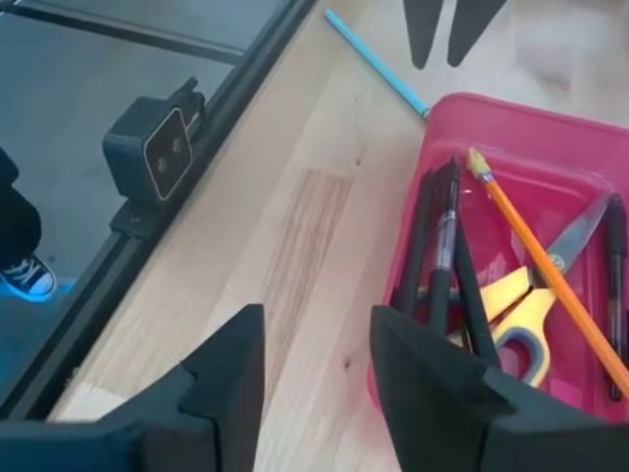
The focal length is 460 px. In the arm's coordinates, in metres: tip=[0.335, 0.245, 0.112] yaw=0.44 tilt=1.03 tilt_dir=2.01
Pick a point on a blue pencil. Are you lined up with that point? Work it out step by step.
Blue pencil: pixel (397, 84)
Where the gripper would land if lowered straight down: (307, 465)
Gap right in the picture ~ 0.081 m
Gap up in the picture ~ 0.283 m
Picture right, in the arm's axes = (cos(yaw), sin(yaw)) = (cos(0.44), sin(0.44)) = (0.905, 0.426)
Picture up, in the arm's axes = (-sin(yaw), cos(yaw)) = (-0.426, 0.905)
Move = gap right * picture right + gap up * picture up = 0.081 * (0.905, 0.426) + 0.283 * (-0.426, 0.905) = (-0.047, 0.291) m
New position = tip + move = (0.335, 0.245) + (-0.047, 0.291) = (0.288, 0.536) m
Distance to move = sqrt((-0.047)**2 + 0.291**2) = 0.295 m
Lined up (within 0.02 m)? 0.295 >= 0.02, so no
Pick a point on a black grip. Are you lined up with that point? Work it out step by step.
Black grip: pixel (616, 218)
Where the gripper would land if lowered straight down: (307, 465)
Gap right in the picture ~ 0.192 m
Gap up in the picture ~ 0.135 m
Picture right, in the arm's axes = (cos(yaw), sin(yaw)) = (cos(0.44), sin(0.44)) = (0.905, 0.426)
Picture up, in the arm's axes = (-sin(yaw), cos(yaw)) = (-0.426, 0.905)
Move = gap right * picture right + gap up * picture up = 0.192 * (0.905, 0.426) + 0.135 * (-0.426, 0.905) = (0.116, 0.204) m
New position = tip + move = (0.335, 0.245) + (0.116, 0.204) = (0.451, 0.449) m
Distance to move = sqrt(0.116**2 + 0.204**2) = 0.235 m
Lined up (within 0.02 m)? 0.235 >= 0.02, so no
